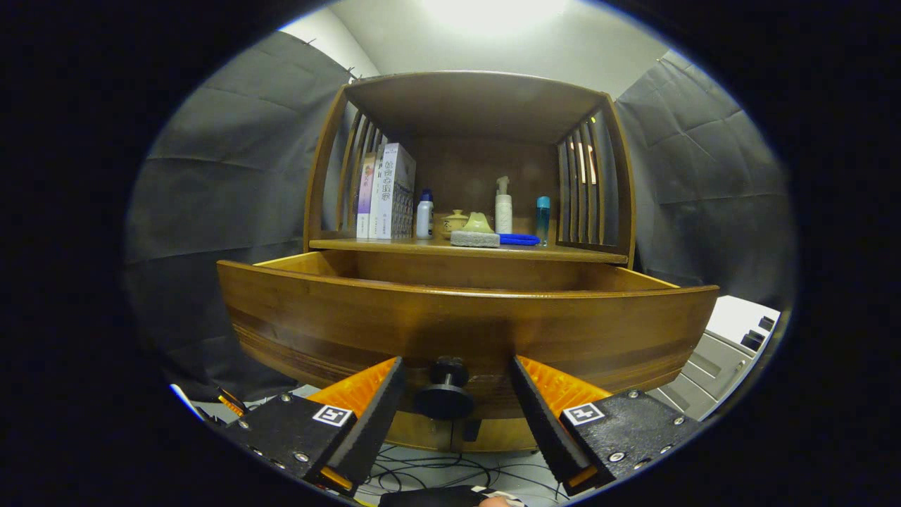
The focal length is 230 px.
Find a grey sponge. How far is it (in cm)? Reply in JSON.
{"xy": [464, 238], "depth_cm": 32.7}
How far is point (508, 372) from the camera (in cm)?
14.4
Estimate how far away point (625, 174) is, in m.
0.272
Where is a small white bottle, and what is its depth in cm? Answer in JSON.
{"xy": [426, 208], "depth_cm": 52.3}
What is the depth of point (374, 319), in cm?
14.3
